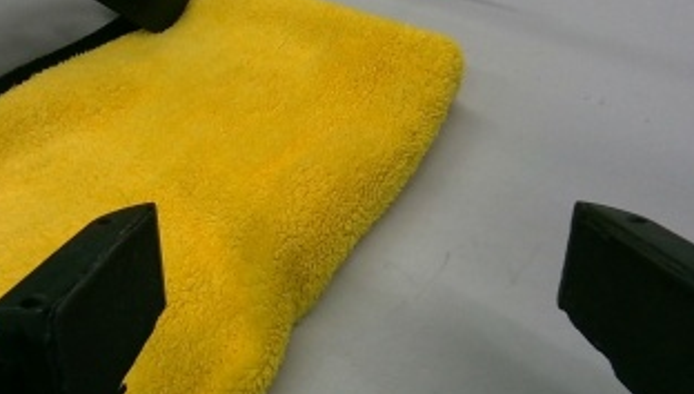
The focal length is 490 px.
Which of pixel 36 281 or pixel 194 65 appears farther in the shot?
pixel 194 65

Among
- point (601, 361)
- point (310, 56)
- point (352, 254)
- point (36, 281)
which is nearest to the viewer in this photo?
point (36, 281)

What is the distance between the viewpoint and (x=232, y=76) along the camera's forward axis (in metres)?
0.175

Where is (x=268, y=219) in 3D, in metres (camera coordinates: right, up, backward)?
(-0.023, -0.006, -0.138)

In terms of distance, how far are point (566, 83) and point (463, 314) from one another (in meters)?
0.097

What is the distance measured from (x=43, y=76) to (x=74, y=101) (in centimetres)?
2.1

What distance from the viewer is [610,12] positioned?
0.196 meters

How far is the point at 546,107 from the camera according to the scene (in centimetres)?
17.2

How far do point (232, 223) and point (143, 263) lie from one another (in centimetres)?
5.7

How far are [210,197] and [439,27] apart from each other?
11.9 centimetres

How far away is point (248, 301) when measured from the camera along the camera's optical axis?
13.0 cm

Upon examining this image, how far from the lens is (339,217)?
0.459ft

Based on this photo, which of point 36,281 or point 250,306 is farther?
point 250,306

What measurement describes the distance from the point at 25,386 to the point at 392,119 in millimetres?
119

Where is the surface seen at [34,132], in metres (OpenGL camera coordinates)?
(-0.111, 0.023, -0.164)

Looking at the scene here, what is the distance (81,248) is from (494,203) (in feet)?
0.385

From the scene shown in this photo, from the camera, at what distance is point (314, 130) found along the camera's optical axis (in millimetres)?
156

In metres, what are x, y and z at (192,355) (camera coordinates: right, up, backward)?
(-0.039, -0.040, -0.119)

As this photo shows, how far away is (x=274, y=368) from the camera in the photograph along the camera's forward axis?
125 millimetres

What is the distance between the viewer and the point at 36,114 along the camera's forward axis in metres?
0.165

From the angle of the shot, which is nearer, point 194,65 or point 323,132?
point 323,132

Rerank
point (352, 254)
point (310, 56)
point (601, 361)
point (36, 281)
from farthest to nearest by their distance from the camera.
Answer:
1. point (310, 56)
2. point (352, 254)
3. point (601, 361)
4. point (36, 281)

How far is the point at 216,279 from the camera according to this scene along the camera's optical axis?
13.2 cm
